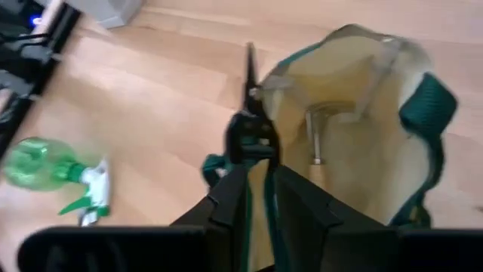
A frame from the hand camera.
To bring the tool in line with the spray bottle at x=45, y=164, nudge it left.
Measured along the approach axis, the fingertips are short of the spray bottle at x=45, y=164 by 249 millimeters.
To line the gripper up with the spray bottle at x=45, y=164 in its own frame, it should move 321 millimeters left and 122 millimeters down.
